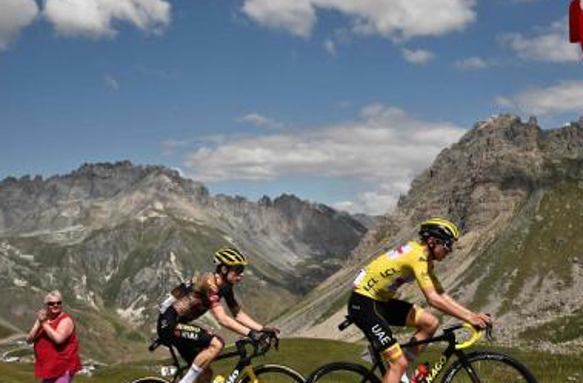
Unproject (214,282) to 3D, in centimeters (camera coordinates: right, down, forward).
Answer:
(-128, 153, 1222)

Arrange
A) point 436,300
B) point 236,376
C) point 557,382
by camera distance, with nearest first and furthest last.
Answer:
point 436,300
point 236,376
point 557,382

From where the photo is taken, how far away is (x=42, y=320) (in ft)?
54.1

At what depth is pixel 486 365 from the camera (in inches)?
423

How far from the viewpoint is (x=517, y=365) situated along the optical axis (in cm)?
1060

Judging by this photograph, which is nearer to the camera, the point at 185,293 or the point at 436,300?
the point at 436,300

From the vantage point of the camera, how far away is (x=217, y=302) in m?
12.4

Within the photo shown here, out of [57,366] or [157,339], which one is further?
[57,366]

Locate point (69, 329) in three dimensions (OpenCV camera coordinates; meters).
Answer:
(-5.08, 3.20, 16.90)

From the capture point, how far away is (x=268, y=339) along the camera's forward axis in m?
12.0

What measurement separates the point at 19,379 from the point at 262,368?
52.5 meters

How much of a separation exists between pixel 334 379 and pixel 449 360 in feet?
6.20

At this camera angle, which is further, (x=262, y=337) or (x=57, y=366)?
(x=57, y=366)

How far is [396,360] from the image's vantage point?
1060 centimetres

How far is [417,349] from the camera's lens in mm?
10737

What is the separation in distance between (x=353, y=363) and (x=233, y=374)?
2199 mm

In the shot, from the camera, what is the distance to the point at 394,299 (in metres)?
11.1

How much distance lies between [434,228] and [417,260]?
0.54 meters

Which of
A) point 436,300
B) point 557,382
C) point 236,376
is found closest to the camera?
point 436,300

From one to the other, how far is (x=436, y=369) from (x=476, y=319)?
1.19 m

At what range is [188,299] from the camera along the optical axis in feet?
41.1

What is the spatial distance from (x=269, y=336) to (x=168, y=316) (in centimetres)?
187

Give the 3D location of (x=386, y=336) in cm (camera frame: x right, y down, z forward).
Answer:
(142, 215, 1061)
